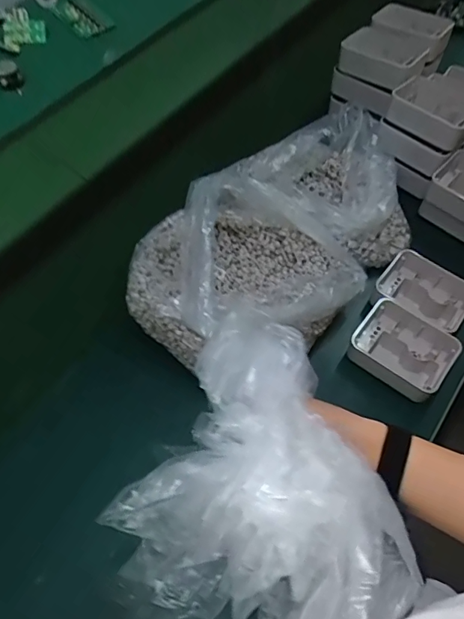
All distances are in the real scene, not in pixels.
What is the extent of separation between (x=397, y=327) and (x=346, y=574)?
0.46 metres

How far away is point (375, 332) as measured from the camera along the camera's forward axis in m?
0.66

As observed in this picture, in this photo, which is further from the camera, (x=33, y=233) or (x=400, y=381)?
(x=33, y=233)

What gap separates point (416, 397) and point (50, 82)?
2.859 feet

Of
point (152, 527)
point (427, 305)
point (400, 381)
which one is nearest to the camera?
point (152, 527)

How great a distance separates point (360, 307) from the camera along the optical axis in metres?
0.71

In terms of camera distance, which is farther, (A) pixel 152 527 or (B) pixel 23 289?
(B) pixel 23 289

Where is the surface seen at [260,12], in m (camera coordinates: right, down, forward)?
(0.079, -0.782, 1.358)

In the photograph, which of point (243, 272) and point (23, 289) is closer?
point (243, 272)

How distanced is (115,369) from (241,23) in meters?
1.06

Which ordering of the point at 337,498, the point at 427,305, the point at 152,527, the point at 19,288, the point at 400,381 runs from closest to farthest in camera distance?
the point at 337,498
the point at 152,527
the point at 400,381
the point at 427,305
the point at 19,288

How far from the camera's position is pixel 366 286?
26.94 inches

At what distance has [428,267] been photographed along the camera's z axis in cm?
70.7

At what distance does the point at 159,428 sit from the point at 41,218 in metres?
0.41

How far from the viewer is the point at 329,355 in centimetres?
74.9

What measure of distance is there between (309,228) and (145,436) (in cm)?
46.7

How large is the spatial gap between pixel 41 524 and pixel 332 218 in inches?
26.34

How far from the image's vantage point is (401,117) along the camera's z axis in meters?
0.76

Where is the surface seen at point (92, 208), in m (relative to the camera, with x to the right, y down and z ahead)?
(-0.235, -0.168, 0.844)

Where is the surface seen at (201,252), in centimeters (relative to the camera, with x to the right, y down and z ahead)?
(-3.4, -6.2, 55.6)

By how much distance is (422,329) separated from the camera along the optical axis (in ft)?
2.14

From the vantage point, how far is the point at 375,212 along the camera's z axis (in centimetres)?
69.6

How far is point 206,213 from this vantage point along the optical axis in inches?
21.98
